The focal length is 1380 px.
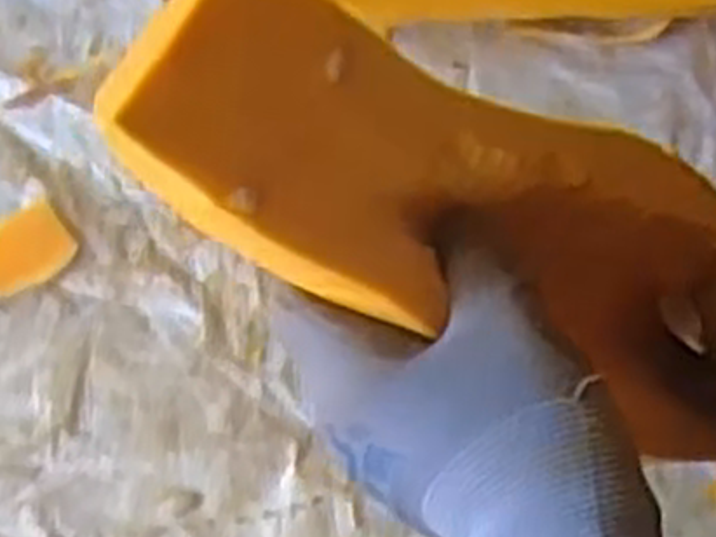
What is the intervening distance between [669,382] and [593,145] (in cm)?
9.4

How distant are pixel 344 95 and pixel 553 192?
0.087 m

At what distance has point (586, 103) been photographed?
0.620 metres

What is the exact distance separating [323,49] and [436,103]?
43mm

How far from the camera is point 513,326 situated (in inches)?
15.28

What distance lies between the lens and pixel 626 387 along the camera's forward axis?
0.486 metres

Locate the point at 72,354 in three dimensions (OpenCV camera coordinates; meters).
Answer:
(-0.117, 0.036, 0.579)

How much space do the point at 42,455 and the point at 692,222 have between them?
271mm

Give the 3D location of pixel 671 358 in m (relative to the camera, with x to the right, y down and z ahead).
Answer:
(0.114, 0.033, 0.491)

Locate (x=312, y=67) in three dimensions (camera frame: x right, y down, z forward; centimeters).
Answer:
(-1.2, -5.6, 39.3)

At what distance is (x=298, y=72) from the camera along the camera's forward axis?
15.34 inches

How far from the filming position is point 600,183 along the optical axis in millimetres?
458

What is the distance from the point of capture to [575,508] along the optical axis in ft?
1.212

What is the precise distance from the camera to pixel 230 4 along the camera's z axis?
38.2cm

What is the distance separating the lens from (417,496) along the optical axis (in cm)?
39.4

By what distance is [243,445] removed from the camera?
55.3 centimetres
